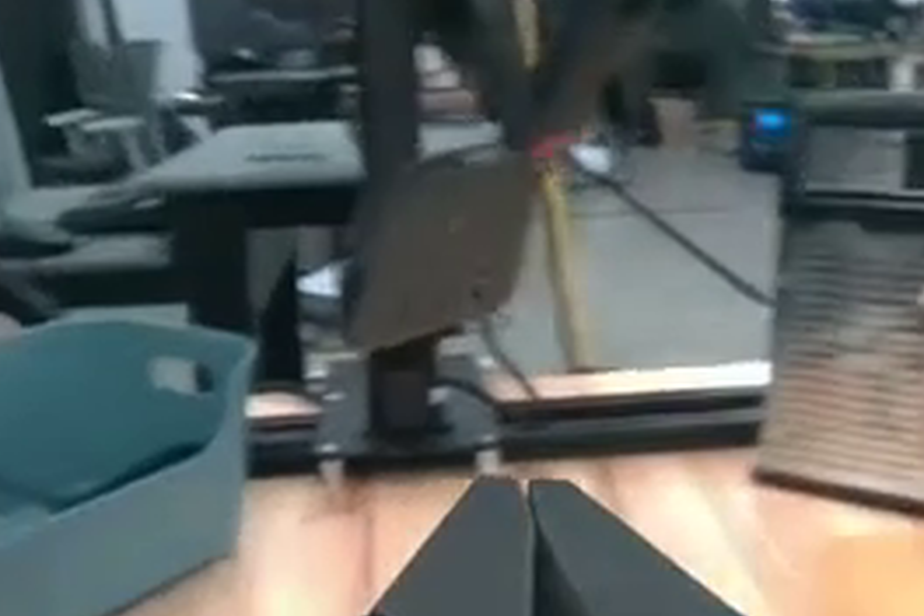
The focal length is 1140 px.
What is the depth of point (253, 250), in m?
1.260
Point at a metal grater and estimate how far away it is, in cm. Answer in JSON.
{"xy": [866, 428], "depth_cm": 69.2}
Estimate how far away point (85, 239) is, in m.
1.344
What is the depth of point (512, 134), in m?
0.342
